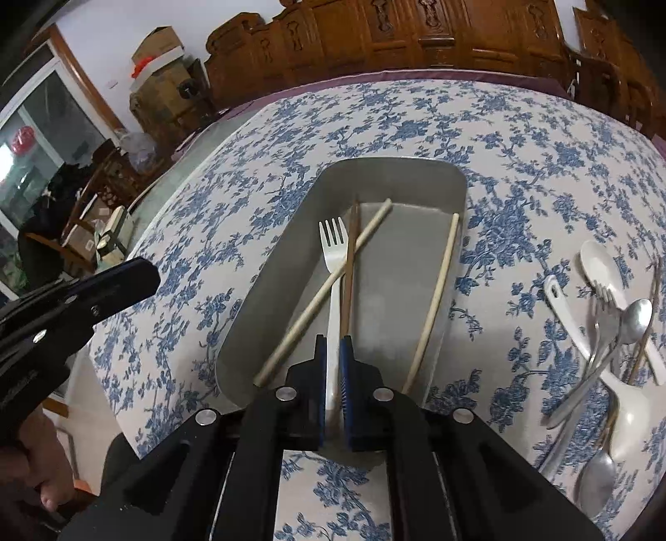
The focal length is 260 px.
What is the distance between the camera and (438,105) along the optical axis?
326mm

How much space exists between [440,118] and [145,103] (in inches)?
78.97

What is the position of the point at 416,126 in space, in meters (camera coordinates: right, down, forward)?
(0.122, -0.221, 0.304)

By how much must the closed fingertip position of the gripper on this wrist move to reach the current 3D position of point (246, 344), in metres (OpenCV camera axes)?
(-0.060, 0.007, 0.037)

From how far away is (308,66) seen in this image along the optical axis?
1004mm

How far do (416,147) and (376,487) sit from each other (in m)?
0.344

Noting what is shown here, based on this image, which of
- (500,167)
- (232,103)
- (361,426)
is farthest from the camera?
(232,103)

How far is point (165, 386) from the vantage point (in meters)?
0.216

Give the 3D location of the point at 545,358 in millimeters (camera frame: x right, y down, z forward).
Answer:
(145, 53, 122)

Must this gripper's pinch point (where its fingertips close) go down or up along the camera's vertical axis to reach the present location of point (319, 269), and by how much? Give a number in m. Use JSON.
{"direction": "up", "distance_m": 0.046}

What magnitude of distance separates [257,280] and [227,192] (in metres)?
0.277

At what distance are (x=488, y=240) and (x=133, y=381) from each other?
0.421m

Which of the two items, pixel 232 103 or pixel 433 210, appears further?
pixel 232 103

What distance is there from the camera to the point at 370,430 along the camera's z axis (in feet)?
0.221

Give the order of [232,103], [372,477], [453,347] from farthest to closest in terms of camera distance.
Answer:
[232,103] → [453,347] → [372,477]

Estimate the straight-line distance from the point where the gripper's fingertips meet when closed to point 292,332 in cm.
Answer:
7.2

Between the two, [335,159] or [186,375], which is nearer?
[186,375]

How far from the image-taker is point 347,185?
0.228 meters

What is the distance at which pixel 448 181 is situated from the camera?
178 mm

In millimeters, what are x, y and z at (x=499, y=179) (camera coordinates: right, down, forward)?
(175, -106, 210)

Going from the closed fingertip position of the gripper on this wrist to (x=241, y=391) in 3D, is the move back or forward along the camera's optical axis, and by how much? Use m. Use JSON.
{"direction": "forward", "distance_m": 0.024}

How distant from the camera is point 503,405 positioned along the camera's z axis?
0.397 feet

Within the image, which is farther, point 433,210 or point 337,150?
point 337,150

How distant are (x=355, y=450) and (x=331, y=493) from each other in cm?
10.6

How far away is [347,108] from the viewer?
16.16 inches

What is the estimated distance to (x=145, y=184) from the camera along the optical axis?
4.246ft

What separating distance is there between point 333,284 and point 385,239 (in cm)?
6.0
